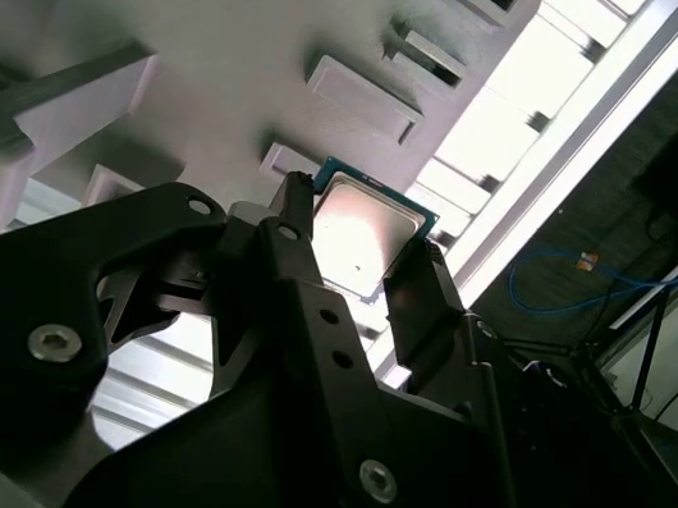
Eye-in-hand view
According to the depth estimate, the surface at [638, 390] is 42.0 inches from the camera.
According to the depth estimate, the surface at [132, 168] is 10.4 inches from the camera.
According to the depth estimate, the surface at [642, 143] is 45.1 inches from the camera.
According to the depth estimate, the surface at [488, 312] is 54.0 inches from the camera.
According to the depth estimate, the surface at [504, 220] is 11.6 inches from the camera.
